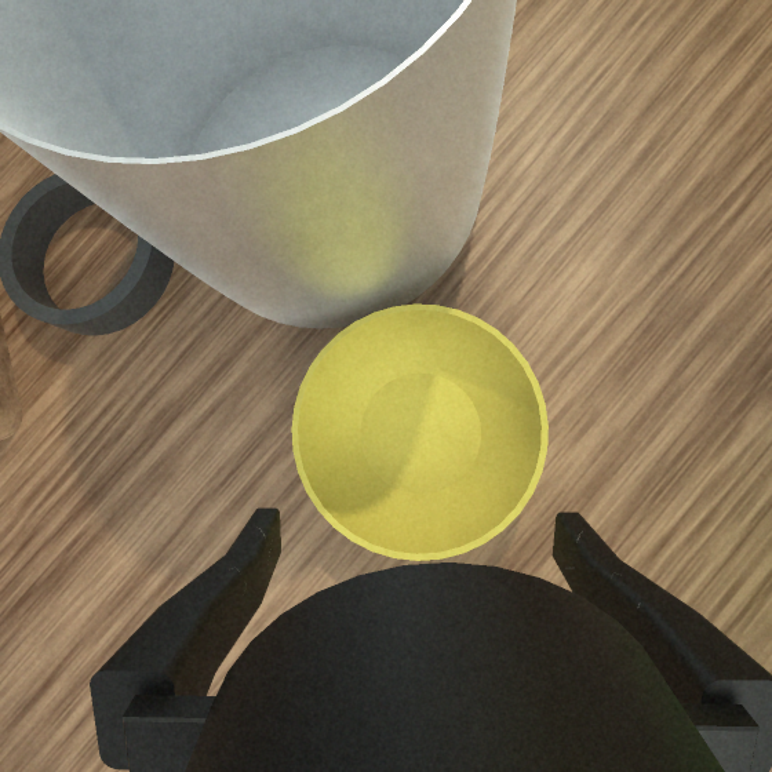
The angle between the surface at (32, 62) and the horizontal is 89°.
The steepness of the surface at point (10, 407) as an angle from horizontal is 90°.
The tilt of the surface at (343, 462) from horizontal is 42°.
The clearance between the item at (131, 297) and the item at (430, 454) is 0.112m.
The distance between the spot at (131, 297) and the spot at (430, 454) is 0.184m.
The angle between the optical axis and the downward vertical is 11°.
